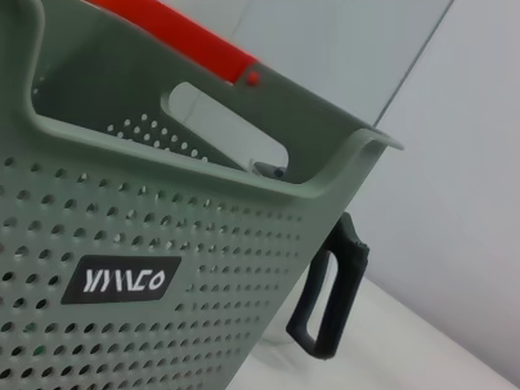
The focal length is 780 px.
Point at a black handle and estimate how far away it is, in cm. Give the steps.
Position in the image: (343, 243)
Edge pixels: (306, 351), (353, 229)
Span in the image = √((353 - 306)² + (351 - 229)²) = 131 px
Actual span ≈ 9.8 cm
Distance from the camera = focal length · actual span / span in the image = 780 · 9.8 / 131 = 58.4 cm
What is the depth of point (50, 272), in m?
0.279
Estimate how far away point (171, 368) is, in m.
0.371
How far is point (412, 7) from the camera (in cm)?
88.6
